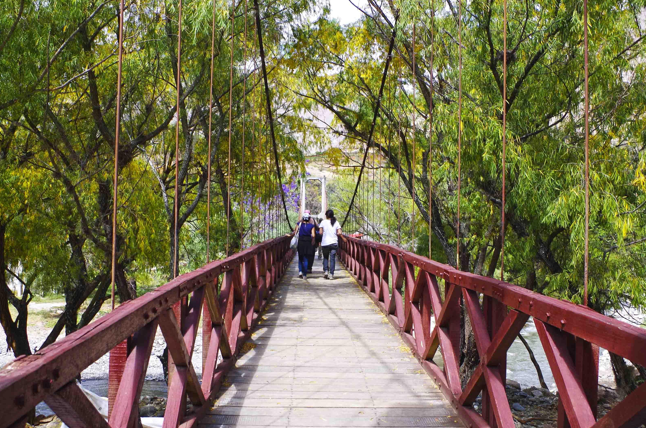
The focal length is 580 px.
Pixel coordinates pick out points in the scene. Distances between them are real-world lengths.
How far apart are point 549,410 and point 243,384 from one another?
7.66 m

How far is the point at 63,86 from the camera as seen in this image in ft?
22.4

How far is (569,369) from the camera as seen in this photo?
1799mm

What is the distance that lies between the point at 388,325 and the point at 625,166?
3.37 meters

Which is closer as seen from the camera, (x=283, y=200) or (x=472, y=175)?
(x=472, y=175)

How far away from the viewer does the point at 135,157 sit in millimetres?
9955

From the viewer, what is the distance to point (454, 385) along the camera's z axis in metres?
3.10

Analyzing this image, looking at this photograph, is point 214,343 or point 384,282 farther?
point 384,282

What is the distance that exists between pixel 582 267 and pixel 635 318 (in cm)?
439

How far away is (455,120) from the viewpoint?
6.29 metres

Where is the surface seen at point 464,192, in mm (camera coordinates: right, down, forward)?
(1845, -271, 7648)

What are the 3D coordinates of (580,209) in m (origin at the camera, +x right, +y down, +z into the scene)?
(2.43, -0.04, 5.54)

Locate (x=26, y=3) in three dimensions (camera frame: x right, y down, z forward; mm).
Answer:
(-3322, -2351, 6597)

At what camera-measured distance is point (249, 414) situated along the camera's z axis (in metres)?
2.91

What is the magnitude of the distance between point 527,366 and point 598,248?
10870mm

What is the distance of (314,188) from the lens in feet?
131

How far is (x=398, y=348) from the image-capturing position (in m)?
4.38

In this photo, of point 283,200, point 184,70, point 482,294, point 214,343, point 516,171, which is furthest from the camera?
point 283,200

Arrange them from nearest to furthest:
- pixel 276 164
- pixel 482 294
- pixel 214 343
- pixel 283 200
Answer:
1. pixel 482 294
2. pixel 214 343
3. pixel 276 164
4. pixel 283 200

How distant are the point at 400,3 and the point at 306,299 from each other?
359 cm

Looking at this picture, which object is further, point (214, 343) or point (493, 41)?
point (493, 41)

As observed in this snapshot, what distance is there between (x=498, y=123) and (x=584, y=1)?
11.5 feet

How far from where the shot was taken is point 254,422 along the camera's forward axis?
9.21 feet
